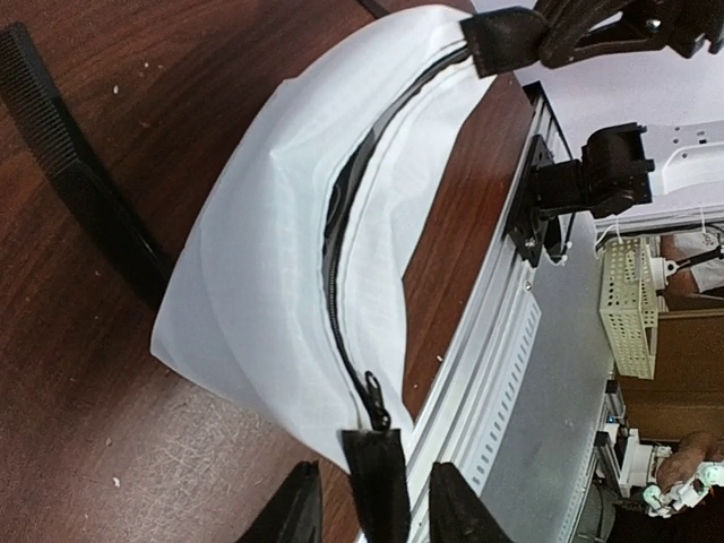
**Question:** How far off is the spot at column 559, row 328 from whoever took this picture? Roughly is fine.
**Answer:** 0.46 m.

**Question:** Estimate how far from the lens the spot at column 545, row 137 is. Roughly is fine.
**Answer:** 0.50 m.

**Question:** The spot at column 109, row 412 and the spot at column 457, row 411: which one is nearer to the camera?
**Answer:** The spot at column 109, row 412.

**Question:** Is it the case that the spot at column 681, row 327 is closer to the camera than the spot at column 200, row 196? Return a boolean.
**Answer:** False

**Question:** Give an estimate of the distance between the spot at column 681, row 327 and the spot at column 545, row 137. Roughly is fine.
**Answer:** 2.58 m.

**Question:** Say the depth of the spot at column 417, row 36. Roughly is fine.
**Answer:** 0.12 m.

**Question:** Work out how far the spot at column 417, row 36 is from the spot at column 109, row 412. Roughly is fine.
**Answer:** 0.20 m.

